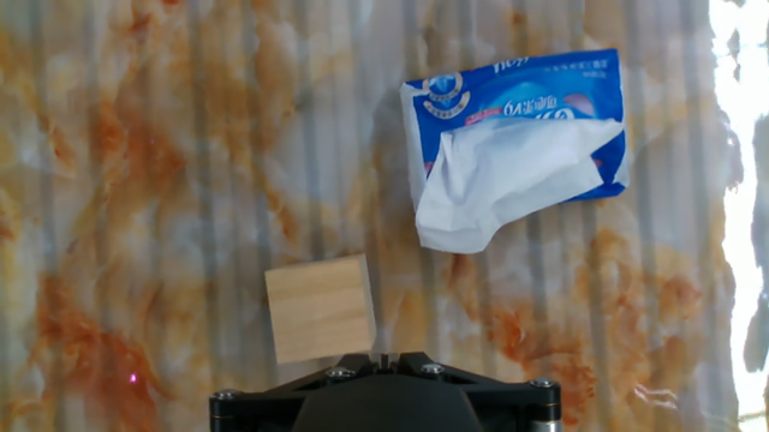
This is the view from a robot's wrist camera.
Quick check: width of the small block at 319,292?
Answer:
Somewhere near 64 millimeters.
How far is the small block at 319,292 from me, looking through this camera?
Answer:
Roughly 344 millimeters from the viewpoint.
